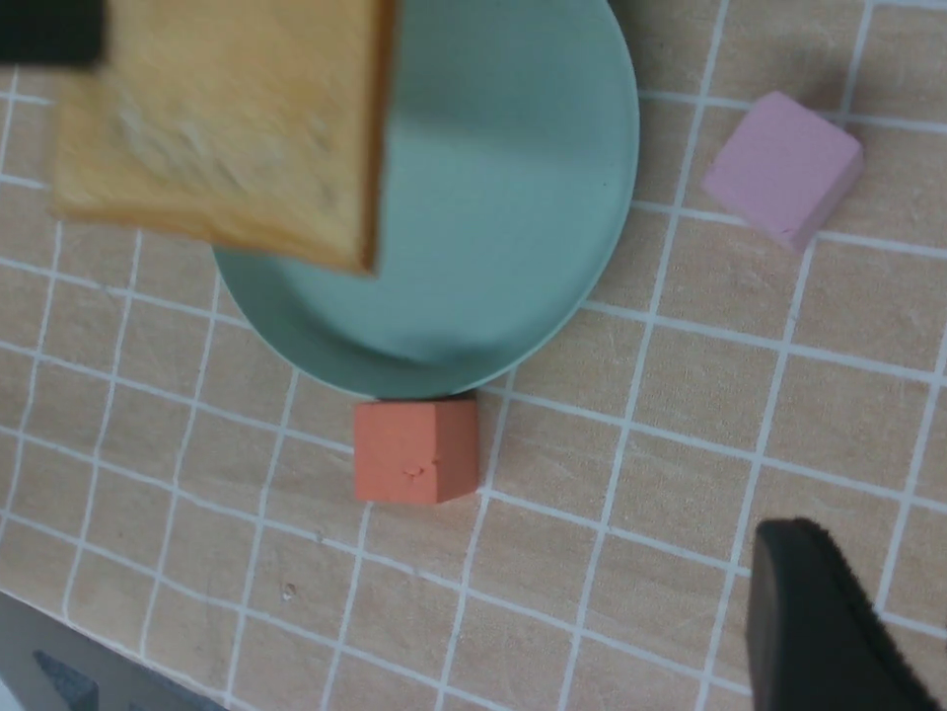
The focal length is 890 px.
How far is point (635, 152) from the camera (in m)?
0.31
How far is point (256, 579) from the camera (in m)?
0.38
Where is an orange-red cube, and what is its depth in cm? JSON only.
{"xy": [415, 448], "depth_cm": 31.9}
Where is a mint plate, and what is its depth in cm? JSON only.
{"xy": [510, 197], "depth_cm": 34.2}
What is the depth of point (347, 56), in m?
0.27
